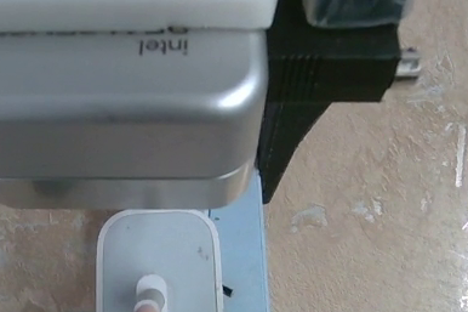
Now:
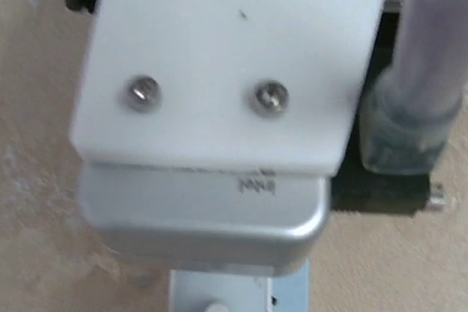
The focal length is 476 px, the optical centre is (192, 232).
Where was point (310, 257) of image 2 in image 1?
[274, 274]
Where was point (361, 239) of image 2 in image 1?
[329, 251]
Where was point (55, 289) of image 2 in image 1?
out of view
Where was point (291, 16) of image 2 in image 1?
out of view
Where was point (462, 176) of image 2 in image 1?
[429, 175]
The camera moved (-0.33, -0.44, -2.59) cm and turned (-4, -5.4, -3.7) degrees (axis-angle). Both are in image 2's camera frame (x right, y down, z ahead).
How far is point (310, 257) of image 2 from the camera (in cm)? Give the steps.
In image 1: (274, 274)
Lens distortion: small
Without the rotation = (274, 274) rotated by (4, 5.4, 3.7) degrees = (319, 248)
Parallax in x = 319 - 310 = 9 px, too small to triangulate
Estimated depth ~ 19.6 cm
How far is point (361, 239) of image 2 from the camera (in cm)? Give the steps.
In image 1: (329, 251)
Lens distortion: small
Without the rotation = (329, 251) rotated by (4, 5.4, 3.7) degrees = (378, 228)
Parallax in x = 378 - 361 = 17 px
Pixels from centre = 378 - 192 = 186 px
Depth = (focal length * move right - pixels from centre * move ahead) / parallax = (476 * (-0.33) - 186 * (-2.59)) / 17 = (-157.08 - (-481.74)) / 17 = 324.66 / 17 = 19.1 cm
